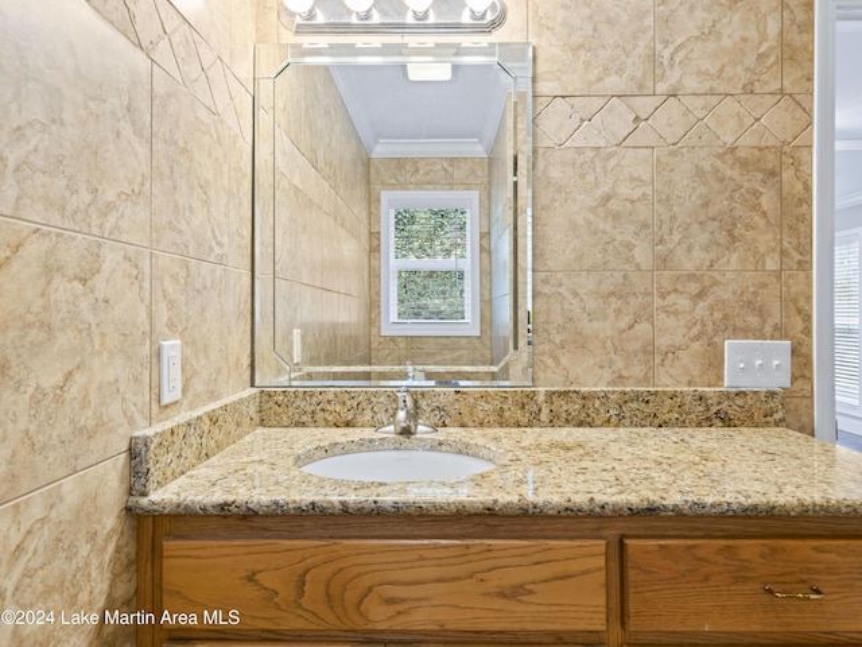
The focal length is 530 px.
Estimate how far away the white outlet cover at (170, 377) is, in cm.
97.7
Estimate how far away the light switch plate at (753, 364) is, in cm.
139.2
